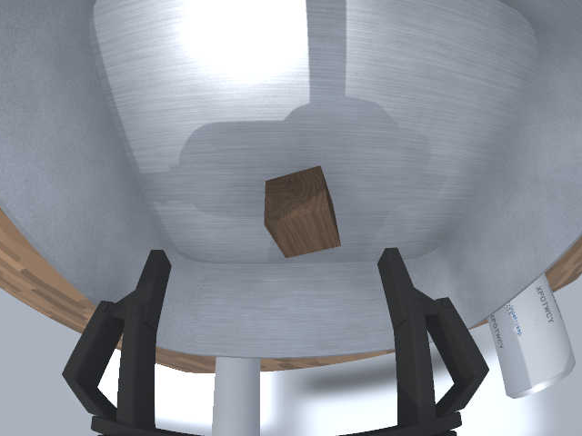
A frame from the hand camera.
Query: Estimate how far from the lens the can at pixel (x=531, y=341) is. [millimeters]
Result: 103
Query: Estimate how far from the lens the block at pixel (x=300, y=213) is. [millimeters]
Result: 118
Query: Estimate how far from the lens the bin at pixel (x=281, y=97) is. [millimeters]
Result: 105
Query: Estimate how far from the lens the spot at (x=385, y=217) is. [millimeters]
Result: 166
Query: Estimate how far from the lens the spot at (x=160, y=220) is. [millimeters]
Result: 159
Query: Estimate how far from the lens the spot at (x=386, y=119) is. [millimeters]
Result: 114
Query: Give an estimate of the distance between the block at pixel (x=300, y=213) and the spot at (x=160, y=220). [millimeters]
Result: 97
